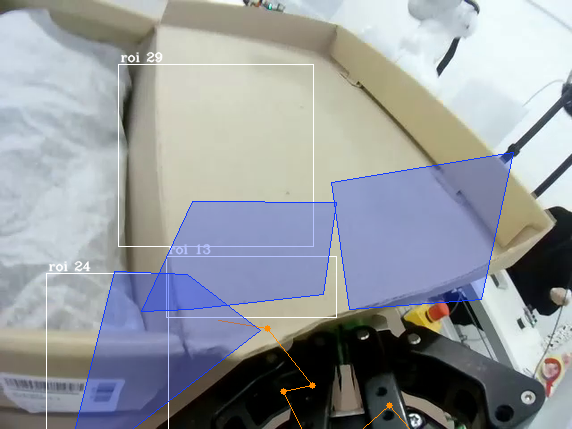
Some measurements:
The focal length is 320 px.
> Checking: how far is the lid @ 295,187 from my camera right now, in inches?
7.1 inches
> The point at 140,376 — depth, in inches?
3.9 inches
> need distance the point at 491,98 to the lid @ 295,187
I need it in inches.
52.7 inches
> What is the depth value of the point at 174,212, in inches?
5.4 inches
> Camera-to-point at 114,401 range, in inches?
4.7 inches
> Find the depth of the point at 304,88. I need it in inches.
11.3 inches
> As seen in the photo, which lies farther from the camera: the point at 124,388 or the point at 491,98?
the point at 491,98
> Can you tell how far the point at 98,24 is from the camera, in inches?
9.8 inches
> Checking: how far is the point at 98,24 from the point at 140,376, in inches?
13.0 inches
